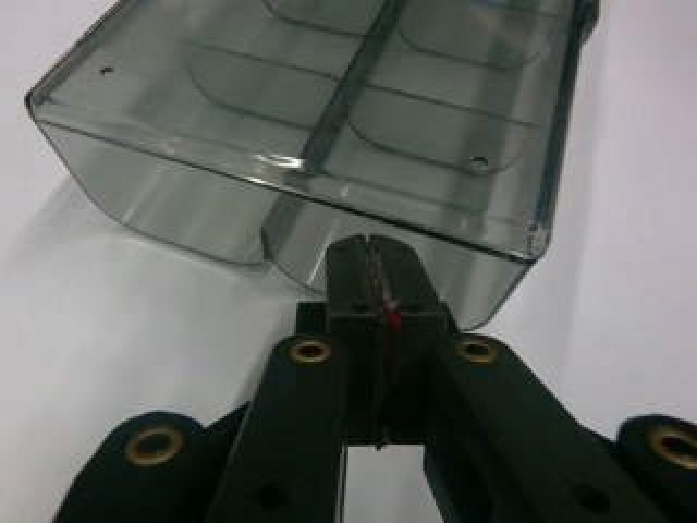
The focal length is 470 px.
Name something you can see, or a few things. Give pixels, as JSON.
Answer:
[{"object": "box", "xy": [319, 140]}]

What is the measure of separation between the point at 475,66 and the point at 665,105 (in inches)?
2.84

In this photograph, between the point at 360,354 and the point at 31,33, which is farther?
the point at 31,33

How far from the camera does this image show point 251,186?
0.332 ft

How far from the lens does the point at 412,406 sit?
7.8 centimetres

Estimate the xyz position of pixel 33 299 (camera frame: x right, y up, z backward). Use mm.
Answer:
(-93, -11, -132)

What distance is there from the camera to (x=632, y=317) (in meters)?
0.137

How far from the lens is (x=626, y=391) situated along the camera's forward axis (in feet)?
0.412

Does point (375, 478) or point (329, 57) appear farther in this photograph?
point (329, 57)

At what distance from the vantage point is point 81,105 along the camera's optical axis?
0.111 metres

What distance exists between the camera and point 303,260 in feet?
0.403

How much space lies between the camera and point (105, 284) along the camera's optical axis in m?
0.136

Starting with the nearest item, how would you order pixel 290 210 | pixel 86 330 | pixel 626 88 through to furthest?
pixel 290 210 → pixel 86 330 → pixel 626 88

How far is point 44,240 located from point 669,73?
0.241 meters

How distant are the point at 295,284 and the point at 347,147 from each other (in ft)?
0.178

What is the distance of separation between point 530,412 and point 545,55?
17.2 cm

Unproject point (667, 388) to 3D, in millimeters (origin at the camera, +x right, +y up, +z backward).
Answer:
(82, -33, -126)

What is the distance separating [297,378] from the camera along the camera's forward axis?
0.065 metres
